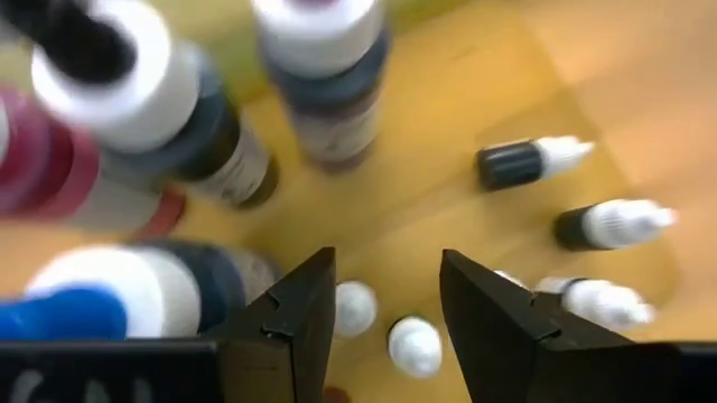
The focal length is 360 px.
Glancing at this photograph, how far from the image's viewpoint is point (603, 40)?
18.0cm

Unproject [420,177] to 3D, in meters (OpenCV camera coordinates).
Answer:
(0.027, -0.012, 0.167)

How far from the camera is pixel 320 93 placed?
92 millimetres

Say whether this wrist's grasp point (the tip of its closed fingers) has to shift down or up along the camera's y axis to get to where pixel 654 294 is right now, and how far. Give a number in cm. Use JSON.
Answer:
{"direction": "down", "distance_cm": 2.1}

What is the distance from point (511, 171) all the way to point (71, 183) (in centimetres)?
15.1

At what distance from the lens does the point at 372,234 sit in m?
0.162

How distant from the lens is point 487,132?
171 millimetres

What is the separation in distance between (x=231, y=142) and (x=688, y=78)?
0.217m

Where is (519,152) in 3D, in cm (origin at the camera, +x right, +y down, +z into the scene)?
(6.6, -2.2, 15.2)

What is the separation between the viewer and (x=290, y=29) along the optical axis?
0.074 metres

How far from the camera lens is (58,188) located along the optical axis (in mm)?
92

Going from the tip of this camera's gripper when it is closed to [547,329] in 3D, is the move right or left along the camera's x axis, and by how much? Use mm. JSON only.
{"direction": "right", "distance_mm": 21}

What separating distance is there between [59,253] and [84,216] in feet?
0.241

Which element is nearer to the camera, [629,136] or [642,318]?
[642,318]

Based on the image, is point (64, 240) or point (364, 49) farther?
point (64, 240)

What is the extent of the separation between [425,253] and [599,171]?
3.61 inches

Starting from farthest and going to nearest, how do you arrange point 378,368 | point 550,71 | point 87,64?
point 550,71
point 378,368
point 87,64

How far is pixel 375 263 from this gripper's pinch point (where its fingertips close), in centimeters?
5.1

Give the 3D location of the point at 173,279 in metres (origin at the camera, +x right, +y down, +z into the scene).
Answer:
(-0.038, 0.015, 0.073)

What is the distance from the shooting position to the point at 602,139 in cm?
17.1

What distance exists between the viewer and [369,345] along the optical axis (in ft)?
0.507

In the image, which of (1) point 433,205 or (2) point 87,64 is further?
(1) point 433,205

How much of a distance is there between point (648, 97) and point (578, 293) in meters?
0.115

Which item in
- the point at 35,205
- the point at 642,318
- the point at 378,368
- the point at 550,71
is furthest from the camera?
the point at 550,71

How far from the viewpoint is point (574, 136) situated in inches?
6.74

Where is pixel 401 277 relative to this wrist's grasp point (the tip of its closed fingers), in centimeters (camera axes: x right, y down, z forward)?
(0.8, 1.3, 5.0)
